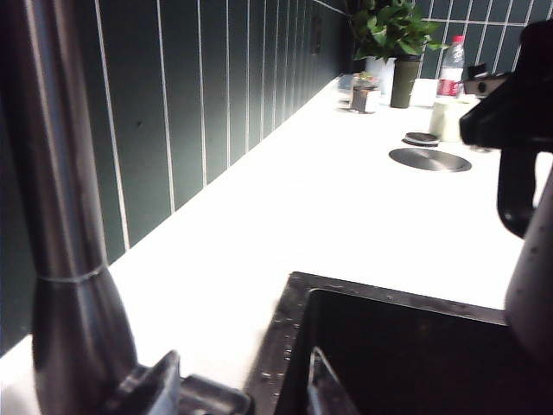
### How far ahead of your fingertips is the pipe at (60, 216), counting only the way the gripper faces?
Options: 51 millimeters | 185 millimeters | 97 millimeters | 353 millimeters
51 millimeters

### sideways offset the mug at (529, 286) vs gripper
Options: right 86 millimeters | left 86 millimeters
right 86 millimeters

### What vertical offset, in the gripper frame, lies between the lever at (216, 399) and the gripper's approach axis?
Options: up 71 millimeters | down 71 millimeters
down 71 millimeters

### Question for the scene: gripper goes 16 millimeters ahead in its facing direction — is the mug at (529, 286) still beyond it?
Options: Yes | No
Yes

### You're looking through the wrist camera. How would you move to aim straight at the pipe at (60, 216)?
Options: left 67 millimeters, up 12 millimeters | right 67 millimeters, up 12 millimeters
left 67 millimeters, up 12 millimeters

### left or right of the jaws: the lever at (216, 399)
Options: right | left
left

